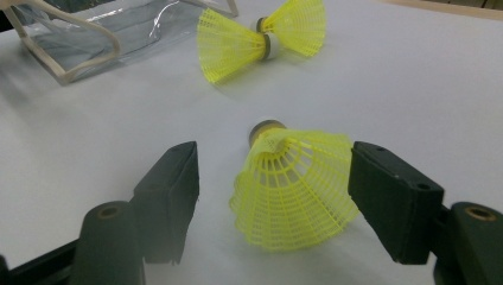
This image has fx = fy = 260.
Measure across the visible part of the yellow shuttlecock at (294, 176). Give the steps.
Real span ≈ 5.9 cm
Endpoints: (294, 130), (294, 248)
Span in pixels = 248 - 130 = 118 px
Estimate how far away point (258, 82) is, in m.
0.242
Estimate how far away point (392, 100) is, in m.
0.204
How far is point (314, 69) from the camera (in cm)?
24.9
